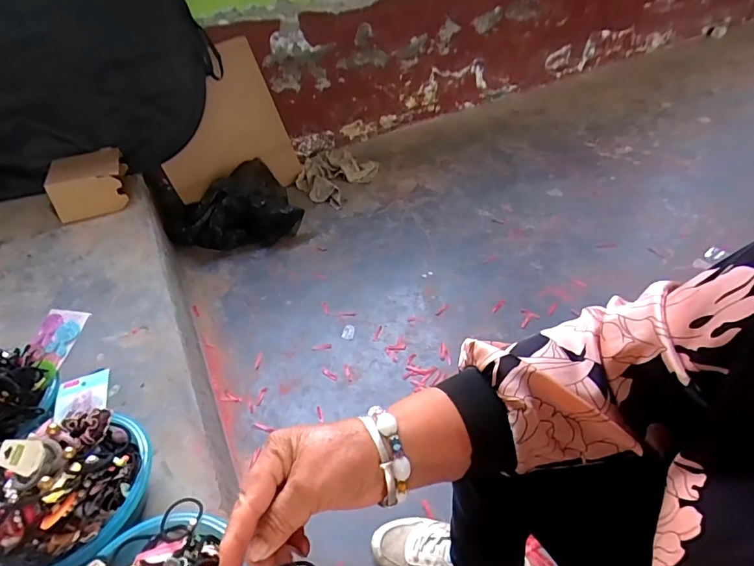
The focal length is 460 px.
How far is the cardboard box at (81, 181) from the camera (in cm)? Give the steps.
Edge pixels: (44, 189), (126, 170)
Real size ≈ 25.0 cm
Size in the image = sqrt((126 - 44)^2 + (189 - 170)^2) = 84 px
Distance from the camera = focal length * real size / size in the image = 460 * 25.0 / 84 = 136.9 cm
